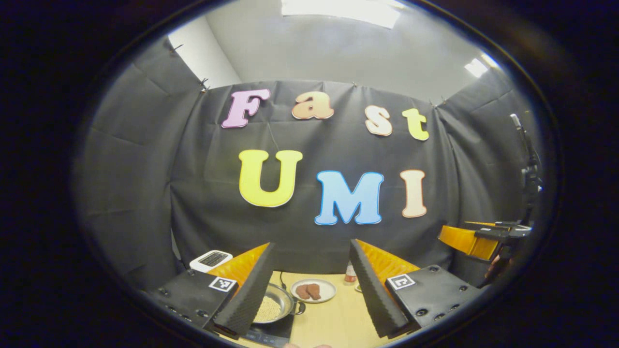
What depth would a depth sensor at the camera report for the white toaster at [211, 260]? 50.1 centimetres
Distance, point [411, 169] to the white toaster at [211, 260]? 121.0 centimetres
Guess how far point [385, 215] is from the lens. 76.9 centimetres
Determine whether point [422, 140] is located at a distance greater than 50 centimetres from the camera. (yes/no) yes
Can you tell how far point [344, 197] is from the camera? 79.3 centimetres
